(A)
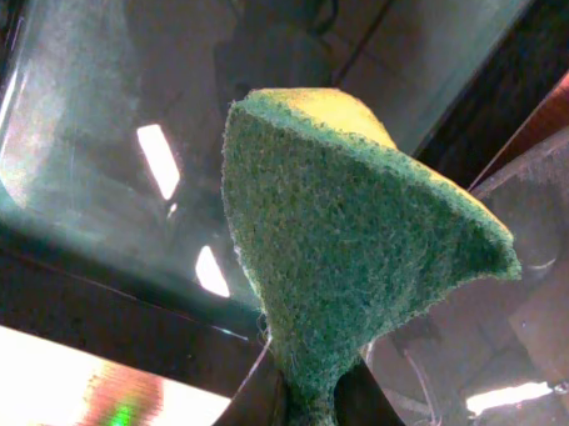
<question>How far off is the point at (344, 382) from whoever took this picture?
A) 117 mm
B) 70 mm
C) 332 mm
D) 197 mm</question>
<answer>B)</answer>
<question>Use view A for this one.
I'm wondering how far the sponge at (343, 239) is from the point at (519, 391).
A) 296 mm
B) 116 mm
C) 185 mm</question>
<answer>A)</answer>
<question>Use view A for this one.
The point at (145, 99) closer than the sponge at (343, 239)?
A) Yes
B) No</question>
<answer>B)</answer>
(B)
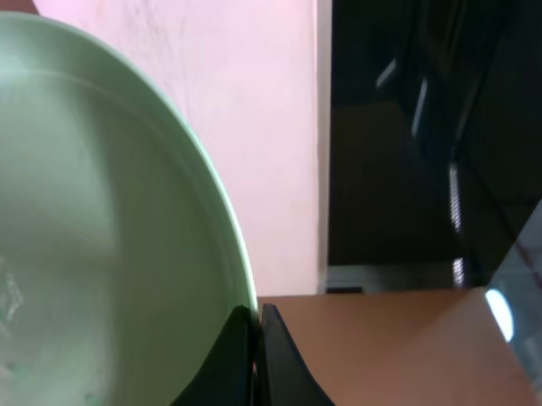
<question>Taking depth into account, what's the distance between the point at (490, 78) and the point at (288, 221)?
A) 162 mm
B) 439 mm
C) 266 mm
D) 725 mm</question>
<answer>B)</answer>
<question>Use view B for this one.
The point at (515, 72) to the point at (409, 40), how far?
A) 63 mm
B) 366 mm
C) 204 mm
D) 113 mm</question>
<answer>C)</answer>
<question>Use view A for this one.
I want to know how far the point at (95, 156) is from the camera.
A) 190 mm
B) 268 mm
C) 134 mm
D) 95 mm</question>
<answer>A)</answer>
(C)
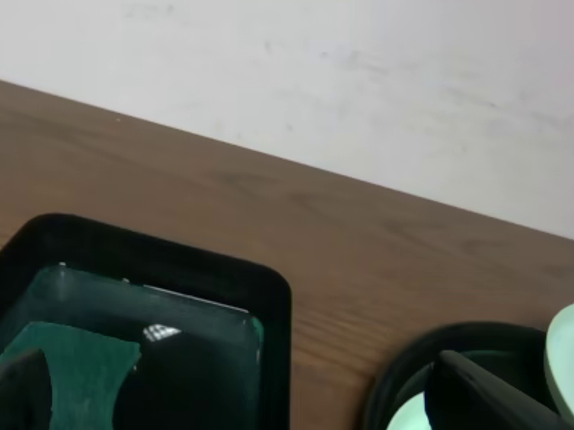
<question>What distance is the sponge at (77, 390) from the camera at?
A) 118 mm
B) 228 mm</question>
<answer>B)</answer>
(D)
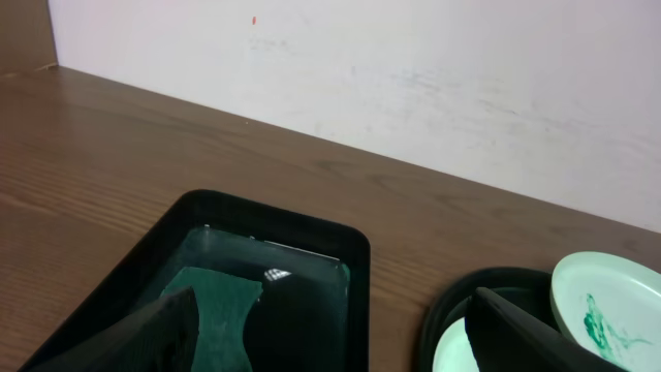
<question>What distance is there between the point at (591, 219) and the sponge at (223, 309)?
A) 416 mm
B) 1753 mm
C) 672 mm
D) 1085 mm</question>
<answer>C)</answer>
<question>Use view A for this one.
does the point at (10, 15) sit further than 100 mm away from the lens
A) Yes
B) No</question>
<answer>A)</answer>
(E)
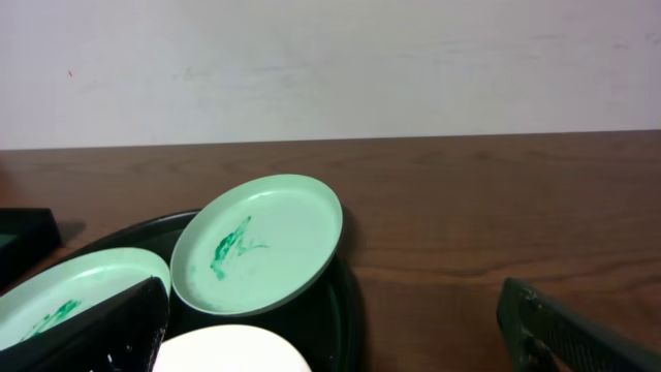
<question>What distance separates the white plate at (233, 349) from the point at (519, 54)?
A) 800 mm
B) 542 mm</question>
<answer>B)</answer>
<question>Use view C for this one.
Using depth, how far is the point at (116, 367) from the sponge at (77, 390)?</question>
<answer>25 mm</answer>
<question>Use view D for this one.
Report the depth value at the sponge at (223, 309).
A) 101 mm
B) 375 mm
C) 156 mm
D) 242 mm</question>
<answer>D)</answer>
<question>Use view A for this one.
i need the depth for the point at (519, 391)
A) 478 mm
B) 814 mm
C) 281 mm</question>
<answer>C)</answer>
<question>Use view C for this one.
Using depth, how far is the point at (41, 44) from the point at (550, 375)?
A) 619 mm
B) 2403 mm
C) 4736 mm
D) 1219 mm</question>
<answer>A)</answer>
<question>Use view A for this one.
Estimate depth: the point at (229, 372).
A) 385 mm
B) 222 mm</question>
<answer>B)</answer>
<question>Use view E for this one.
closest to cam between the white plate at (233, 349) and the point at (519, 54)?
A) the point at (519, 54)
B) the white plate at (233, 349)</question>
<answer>B)</answer>
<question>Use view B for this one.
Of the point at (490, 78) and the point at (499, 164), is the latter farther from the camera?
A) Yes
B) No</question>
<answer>A)</answer>
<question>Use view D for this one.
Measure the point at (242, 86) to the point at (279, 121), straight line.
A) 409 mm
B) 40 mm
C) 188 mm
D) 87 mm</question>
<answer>D)</answer>
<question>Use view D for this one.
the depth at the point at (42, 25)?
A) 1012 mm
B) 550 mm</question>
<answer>B)</answer>
